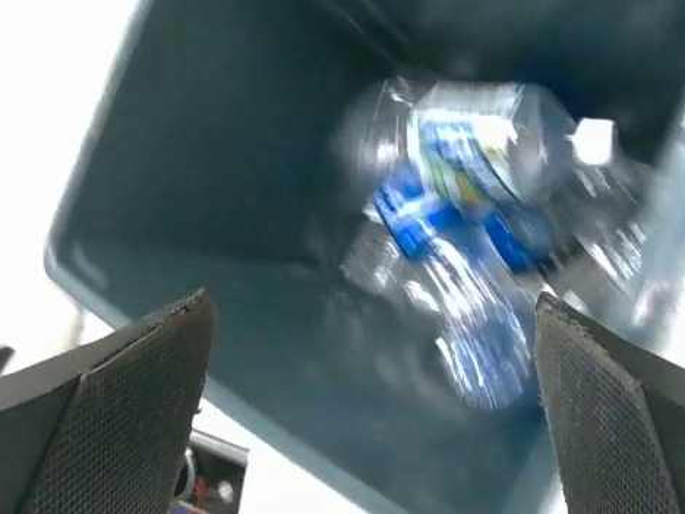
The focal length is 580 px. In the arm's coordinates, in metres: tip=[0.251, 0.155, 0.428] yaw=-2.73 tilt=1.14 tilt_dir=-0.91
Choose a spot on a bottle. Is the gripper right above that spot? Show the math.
Bottle: pixel (515, 153)
Where the gripper would land: (605, 340)
Gap right in the image ~ -0.041 m
Gap up in the image ~ 0.139 m
Image right, in the arm's axes = (cos(yaw), sin(yaw)) = (cos(-2.73), sin(-2.73)) = (-0.916, -0.400)
Image up, in the arm's axes = (-sin(yaw), cos(yaw)) = (0.400, -0.916)
Move = gap right * image right + gap up * image up = -0.041 * (-0.916, -0.400) + 0.139 * (0.400, -0.916) = (0.093, -0.111) m
New position = tip + move = (0.251, 0.155) + (0.093, -0.111) = (0.344, 0.044) m
Length of the move = sqrt(0.093**2 + (-0.111)**2) = 0.145 m
Lined up (within 0.02 m)? 0.145 >= 0.02, so no
